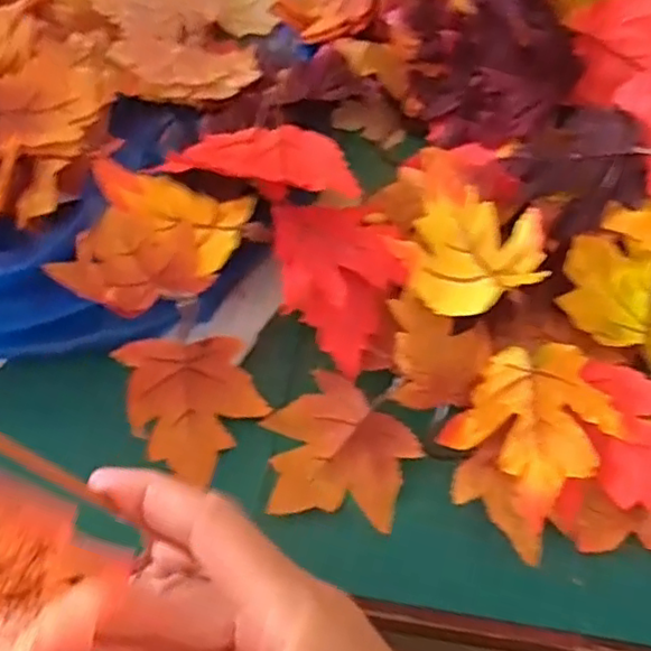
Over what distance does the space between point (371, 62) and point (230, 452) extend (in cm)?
30.9

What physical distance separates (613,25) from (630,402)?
0.238 m

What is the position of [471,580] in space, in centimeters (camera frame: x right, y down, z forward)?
(7.5, 13.1, 35.9)

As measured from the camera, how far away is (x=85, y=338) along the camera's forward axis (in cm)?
40.8

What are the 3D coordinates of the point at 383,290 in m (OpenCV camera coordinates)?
(0.033, -0.020, 0.400)

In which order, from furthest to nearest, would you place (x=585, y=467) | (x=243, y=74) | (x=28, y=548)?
(x=243, y=74)
(x=585, y=467)
(x=28, y=548)

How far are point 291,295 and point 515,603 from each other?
0.196m

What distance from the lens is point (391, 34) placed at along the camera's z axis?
52.6cm

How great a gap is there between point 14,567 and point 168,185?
0.954ft

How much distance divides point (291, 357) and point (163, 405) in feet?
0.265

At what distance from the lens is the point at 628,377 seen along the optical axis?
1.223ft

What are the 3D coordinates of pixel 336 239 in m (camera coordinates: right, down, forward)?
(0.007, -0.050, 0.407)

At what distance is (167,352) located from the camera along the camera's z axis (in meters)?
0.381

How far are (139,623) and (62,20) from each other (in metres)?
0.506

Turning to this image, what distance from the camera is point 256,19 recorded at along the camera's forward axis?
56.6 centimetres

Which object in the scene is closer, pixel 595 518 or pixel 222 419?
pixel 595 518

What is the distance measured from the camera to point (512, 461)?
366mm

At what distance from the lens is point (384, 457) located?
0.371 meters

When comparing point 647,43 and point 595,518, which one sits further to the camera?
point 647,43

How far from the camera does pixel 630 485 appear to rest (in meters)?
0.351

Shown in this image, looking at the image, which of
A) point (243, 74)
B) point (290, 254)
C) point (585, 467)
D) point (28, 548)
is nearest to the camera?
point (28, 548)

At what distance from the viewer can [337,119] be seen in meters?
0.523
